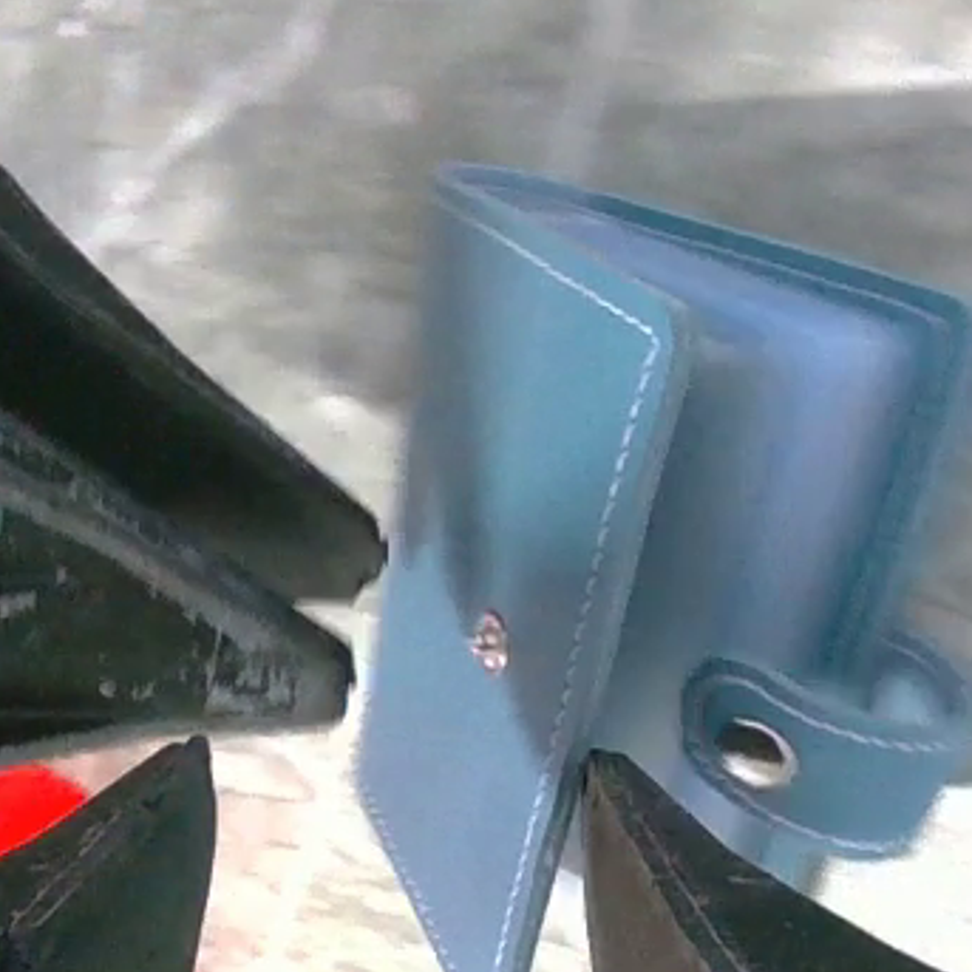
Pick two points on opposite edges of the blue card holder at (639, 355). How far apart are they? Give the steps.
Real span ~ 8.3 cm
Opposite edges: (380, 590), (958, 676)
Span in the image = sqrt((958 - 380)**2 + (676 - 590)**2) = 584 px
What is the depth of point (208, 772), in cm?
14.1
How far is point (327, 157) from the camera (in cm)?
20.9
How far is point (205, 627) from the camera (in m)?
0.154
